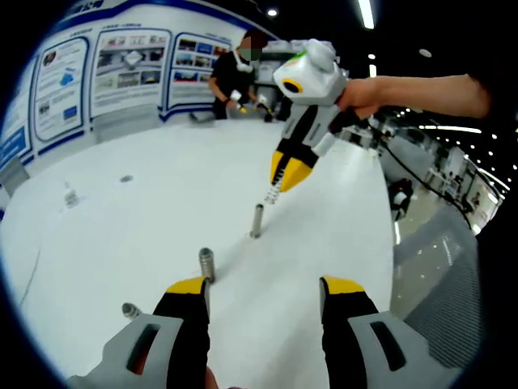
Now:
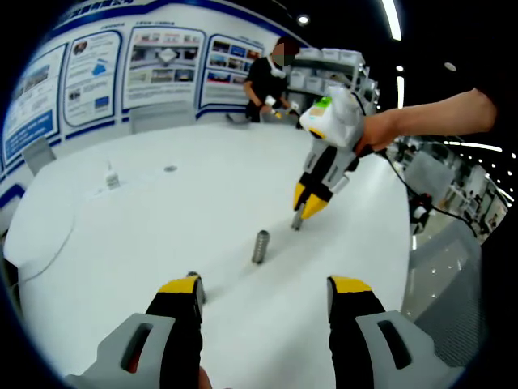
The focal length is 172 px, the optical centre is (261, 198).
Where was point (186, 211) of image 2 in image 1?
[141, 224]
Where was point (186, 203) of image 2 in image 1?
[141, 215]
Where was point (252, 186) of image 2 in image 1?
[213, 188]
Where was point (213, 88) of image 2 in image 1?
[180, 88]
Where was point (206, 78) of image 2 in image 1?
[173, 78]
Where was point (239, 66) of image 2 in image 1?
[206, 63]
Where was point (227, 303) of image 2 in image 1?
hidden
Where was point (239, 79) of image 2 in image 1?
[207, 76]
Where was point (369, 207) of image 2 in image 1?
[345, 198]
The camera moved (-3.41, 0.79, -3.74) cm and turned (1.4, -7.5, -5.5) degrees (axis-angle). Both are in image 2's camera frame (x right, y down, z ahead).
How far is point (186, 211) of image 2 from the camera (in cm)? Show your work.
In image 1: (141, 224)
Lens distortion: too large to triangulate
Estimated depth ≈ 29.6 cm
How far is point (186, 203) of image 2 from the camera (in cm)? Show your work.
In image 1: (141, 215)
Lens distortion: too large to triangulate
Estimated depth ≈ 31.2 cm
